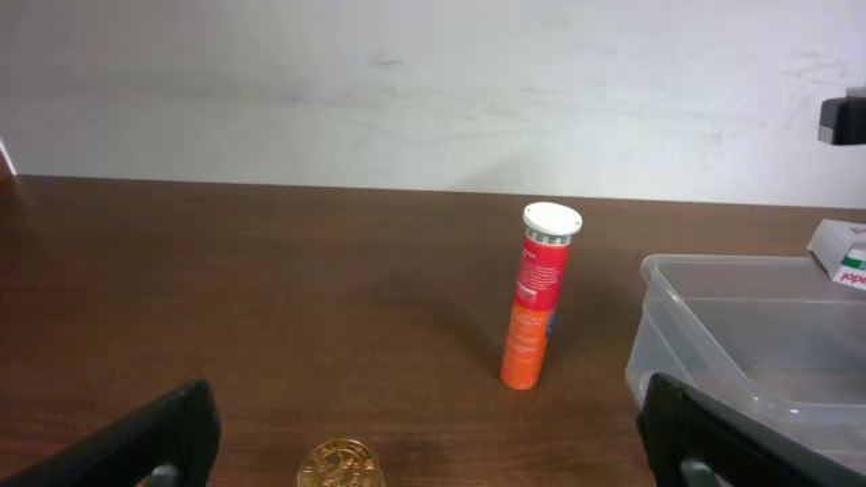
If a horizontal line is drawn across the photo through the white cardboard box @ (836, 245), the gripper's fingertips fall below it.
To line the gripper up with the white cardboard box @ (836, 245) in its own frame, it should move 24.2 cm to the right and 4.3 cm down.
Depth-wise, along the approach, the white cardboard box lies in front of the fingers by 16.4 cm.
